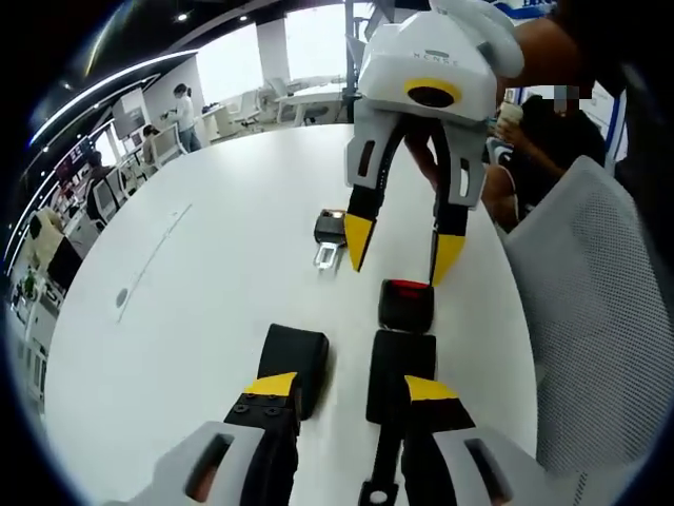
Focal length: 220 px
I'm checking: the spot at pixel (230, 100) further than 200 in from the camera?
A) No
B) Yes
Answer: A) No
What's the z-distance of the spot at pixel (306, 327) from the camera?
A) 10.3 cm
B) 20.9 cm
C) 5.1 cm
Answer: B) 20.9 cm
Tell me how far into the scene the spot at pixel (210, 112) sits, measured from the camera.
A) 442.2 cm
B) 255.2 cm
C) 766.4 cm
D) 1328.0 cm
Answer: B) 255.2 cm
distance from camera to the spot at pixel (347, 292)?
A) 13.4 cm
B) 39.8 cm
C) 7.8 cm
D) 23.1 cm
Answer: D) 23.1 cm
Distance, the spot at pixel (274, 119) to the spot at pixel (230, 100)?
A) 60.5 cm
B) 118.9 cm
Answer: B) 118.9 cm
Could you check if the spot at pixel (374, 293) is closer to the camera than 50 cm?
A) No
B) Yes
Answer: B) Yes
